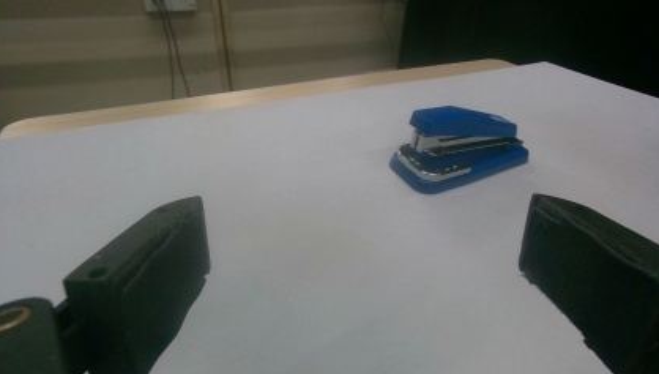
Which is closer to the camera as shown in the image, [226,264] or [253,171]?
[226,264]

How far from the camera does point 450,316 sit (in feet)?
0.629

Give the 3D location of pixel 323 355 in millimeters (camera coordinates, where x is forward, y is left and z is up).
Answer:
(171, 3, -85)

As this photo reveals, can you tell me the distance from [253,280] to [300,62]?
1.529 m

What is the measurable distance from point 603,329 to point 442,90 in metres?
0.441

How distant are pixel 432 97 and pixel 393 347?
0.354 m

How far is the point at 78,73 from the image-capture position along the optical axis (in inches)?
45.67

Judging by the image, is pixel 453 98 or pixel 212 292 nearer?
pixel 212 292

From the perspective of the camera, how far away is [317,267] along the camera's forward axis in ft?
0.707

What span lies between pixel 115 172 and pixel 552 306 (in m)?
0.333

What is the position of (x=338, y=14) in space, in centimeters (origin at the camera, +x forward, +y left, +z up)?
(155.6, -3.9, 78.3)

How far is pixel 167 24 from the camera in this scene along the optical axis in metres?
1.239

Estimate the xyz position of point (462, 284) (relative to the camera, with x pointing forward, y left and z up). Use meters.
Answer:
(0.210, -0.082, -0.060)

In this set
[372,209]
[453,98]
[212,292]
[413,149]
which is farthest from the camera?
[453,98]

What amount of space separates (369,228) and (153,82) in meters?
1.328

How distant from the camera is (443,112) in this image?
27.8cm

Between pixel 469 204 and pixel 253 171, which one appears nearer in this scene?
pixel 469 204

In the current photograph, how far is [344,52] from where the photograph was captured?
1.672 meters

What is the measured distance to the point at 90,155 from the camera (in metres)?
0.305

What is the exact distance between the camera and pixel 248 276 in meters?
0.208

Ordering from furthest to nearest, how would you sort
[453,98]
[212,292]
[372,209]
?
1. [453,98]
2. [372,209]
3. [212,292]

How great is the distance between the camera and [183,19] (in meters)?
1.265

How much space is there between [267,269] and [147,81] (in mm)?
1325
